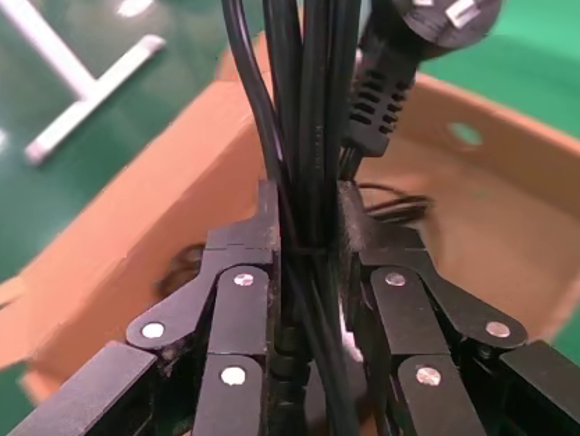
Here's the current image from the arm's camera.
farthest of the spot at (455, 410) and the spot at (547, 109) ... spot at (547, 109)
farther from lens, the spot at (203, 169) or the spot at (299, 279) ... spot at (203, 169)
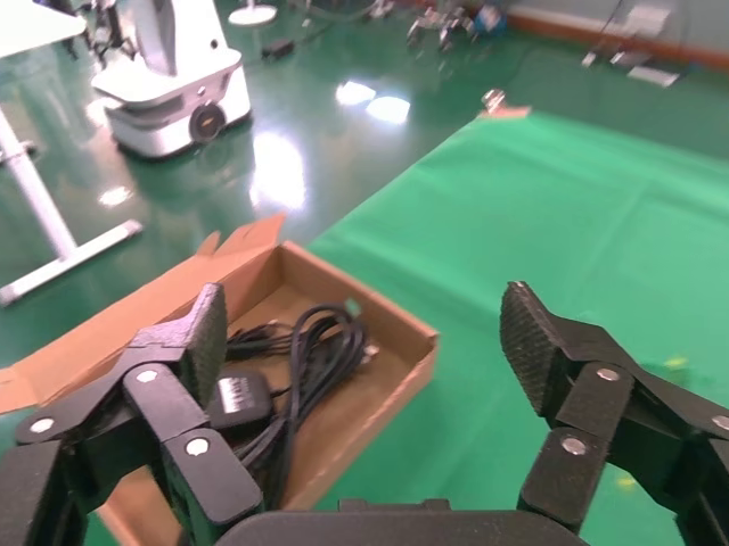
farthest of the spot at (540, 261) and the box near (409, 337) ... spot at (540, 261)
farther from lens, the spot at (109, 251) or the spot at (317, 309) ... spot at (109, 251)
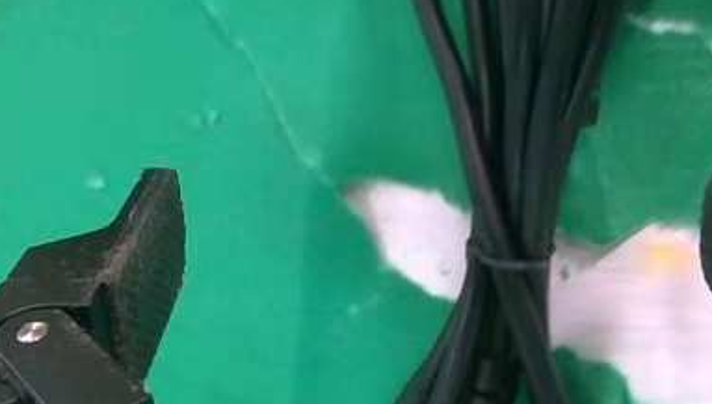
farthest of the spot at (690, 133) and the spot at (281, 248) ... spot at (281, 248)
